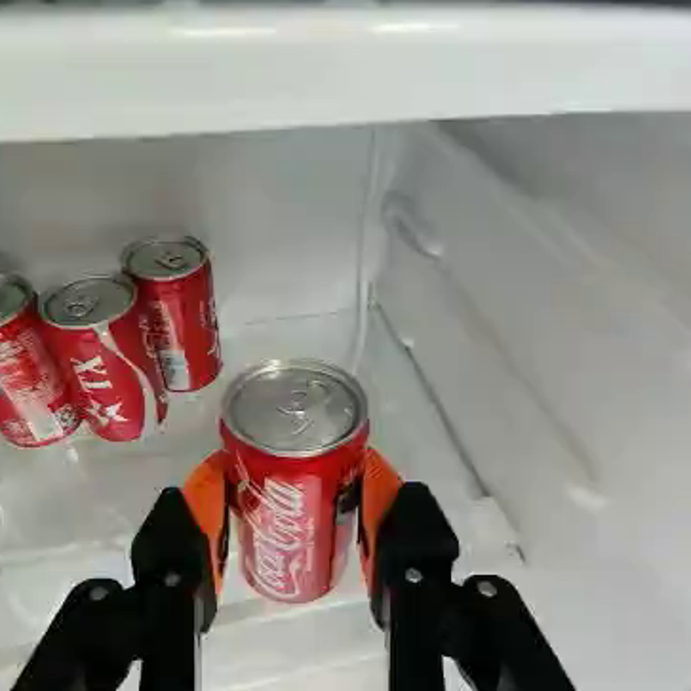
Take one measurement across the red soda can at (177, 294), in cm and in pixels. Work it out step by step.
Real span ≈ 10.7 cm
Edges: (158, 238), (208, 382)
Span in the image = √((208 − 158)² + (382 − 238)²) = 152 px
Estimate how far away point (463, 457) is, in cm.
31.8
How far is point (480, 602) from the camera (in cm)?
11.9
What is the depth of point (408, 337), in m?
0.380
